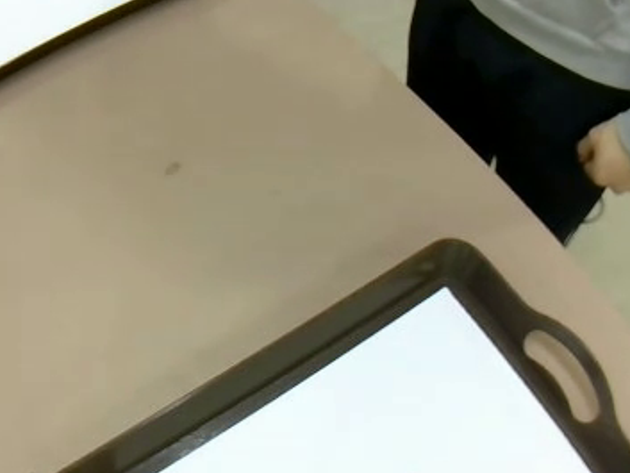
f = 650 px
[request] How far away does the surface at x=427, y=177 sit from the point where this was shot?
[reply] Roughly 0.578 metres from the viewpoint.
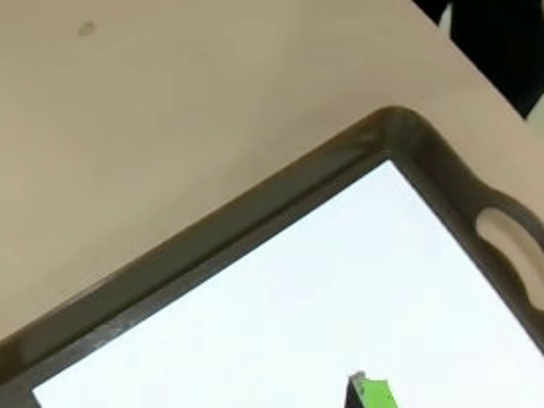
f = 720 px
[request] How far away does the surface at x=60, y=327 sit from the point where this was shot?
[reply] Roughly 0.460 metres from the viewpoint.
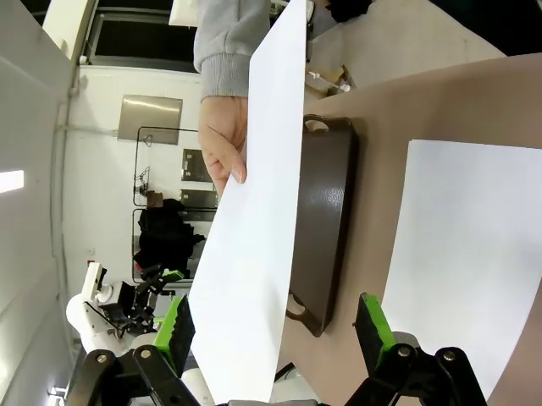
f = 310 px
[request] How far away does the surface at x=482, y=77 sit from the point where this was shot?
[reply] Roughly 0.255 metres from the viewpoint.
